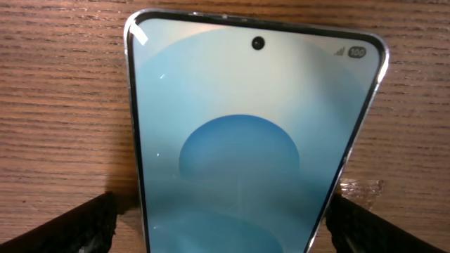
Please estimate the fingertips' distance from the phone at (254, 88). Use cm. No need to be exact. 5cm
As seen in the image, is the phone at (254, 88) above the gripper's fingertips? yes
